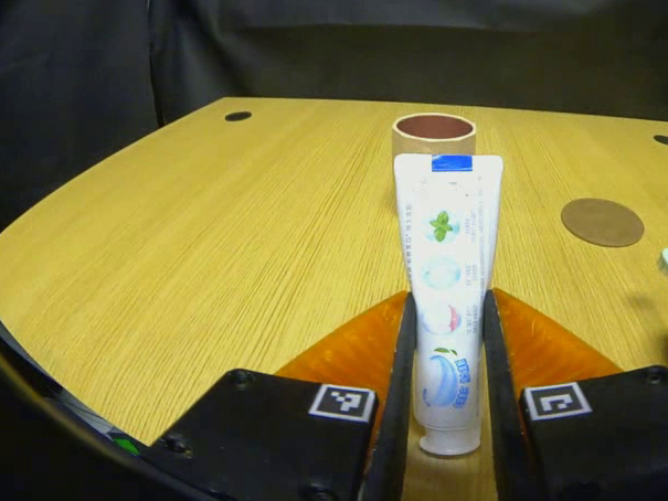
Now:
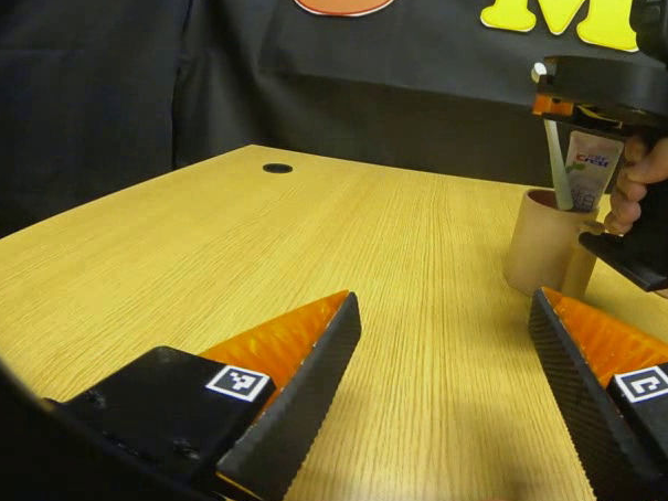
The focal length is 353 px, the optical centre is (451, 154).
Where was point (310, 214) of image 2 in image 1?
[249, 153]
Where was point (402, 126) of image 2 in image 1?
[353, 62]
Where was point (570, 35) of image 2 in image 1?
out of view
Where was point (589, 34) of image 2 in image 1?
out of view
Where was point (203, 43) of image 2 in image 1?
[169, 17]
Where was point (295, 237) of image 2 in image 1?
[229, 174]
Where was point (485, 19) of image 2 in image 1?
out of view
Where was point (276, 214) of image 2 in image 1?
[221, 157]
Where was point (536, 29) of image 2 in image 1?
out of view
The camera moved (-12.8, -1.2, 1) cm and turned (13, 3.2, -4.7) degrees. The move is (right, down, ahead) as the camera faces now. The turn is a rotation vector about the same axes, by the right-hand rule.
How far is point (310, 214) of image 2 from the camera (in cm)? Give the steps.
In image 1: (249, 153)
Lens distortion: too large to triangulate
Estimated depth ~ 37.7 cm
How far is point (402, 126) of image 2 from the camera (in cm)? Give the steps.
In image 1: (353, 62)
Lens distortion: too large to triangulate
Estimated depth ~ 67.7 cm
